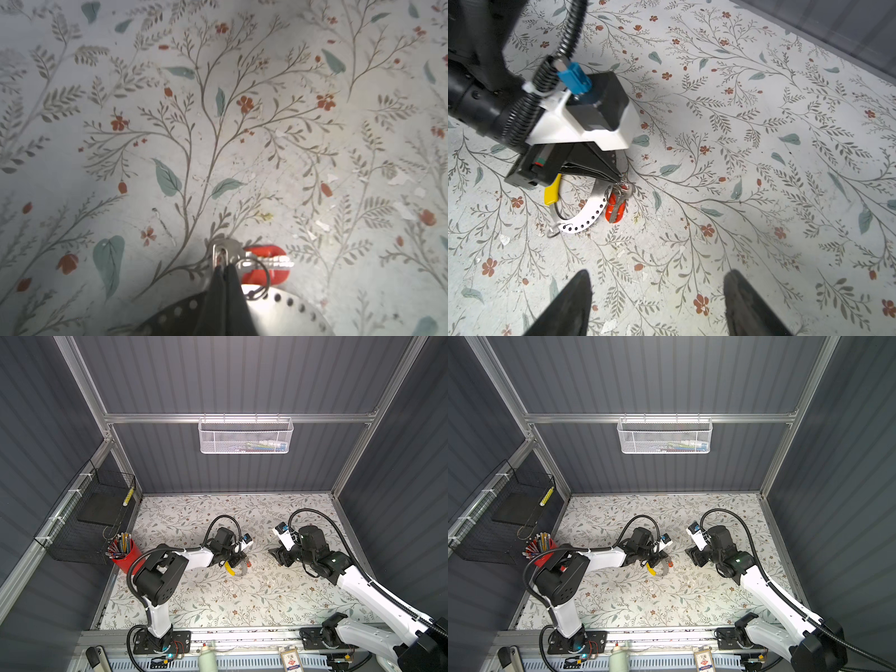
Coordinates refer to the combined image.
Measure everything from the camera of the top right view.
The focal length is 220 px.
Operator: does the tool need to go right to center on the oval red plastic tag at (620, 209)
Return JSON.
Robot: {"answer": false}
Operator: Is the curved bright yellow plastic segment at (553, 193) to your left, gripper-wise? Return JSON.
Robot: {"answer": true}
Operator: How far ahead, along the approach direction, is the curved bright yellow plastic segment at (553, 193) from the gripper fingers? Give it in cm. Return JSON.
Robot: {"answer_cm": 17.5}
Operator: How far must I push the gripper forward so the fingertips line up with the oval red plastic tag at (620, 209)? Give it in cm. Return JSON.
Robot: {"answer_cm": 16.6}
